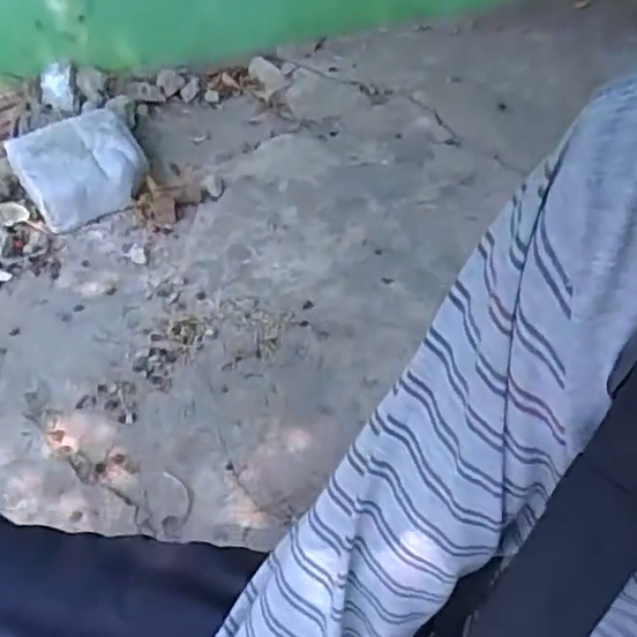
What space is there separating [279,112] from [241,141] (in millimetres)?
144

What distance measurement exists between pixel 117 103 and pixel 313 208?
509 mm

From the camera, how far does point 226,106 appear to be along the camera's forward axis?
1614mm

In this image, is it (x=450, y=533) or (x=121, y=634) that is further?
(x=121, y=634)

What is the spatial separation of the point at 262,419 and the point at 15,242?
2.010ft

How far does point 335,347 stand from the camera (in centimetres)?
115.5

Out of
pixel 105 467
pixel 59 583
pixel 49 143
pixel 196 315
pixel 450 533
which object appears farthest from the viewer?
pixel 49 143

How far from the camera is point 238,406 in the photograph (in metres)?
1.08

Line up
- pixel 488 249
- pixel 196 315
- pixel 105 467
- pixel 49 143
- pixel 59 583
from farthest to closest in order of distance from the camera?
pixel 49 143 > pixel 196 315 > pixel 105 467 > pixel 59 583 > pixel 488 249

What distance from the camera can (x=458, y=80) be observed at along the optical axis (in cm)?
166.4

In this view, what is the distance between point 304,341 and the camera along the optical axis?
1.16 m

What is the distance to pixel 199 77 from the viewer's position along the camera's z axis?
64.76 inches

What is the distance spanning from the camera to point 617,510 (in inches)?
9.49

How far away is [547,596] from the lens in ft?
0.85

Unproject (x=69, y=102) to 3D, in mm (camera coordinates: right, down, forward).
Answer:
(-543, -472, 1489)

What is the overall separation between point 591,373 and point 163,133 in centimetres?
138.5

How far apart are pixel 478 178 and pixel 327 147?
33.2 cm

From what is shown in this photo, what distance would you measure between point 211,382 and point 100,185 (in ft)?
1.54

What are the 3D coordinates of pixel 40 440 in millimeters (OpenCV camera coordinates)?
(-418, 183, 1037)

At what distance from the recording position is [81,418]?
1.07 metres

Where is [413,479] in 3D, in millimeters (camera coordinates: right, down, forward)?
(45, 76, 326)

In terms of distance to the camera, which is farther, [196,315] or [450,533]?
[196,315]

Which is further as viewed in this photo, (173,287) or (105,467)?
(173,287)
